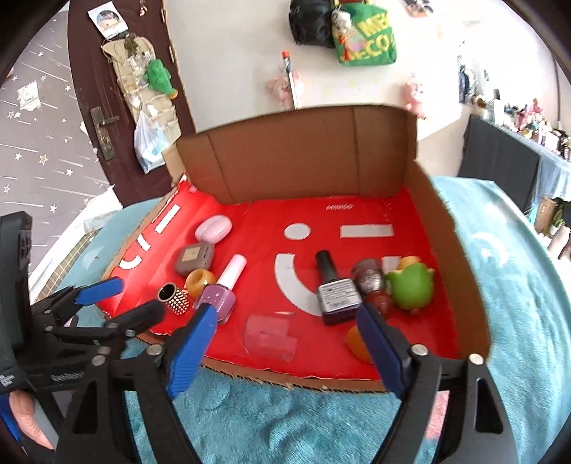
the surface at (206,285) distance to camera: 21.5 cm.
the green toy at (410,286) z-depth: 15.8 cm.
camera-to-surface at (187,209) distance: 32.7 cm.
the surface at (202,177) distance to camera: 34.1 cm.
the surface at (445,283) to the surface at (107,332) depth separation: 6.3 cm.
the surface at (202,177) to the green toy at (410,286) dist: 34.1 cm.
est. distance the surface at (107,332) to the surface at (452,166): 173.7 cm.
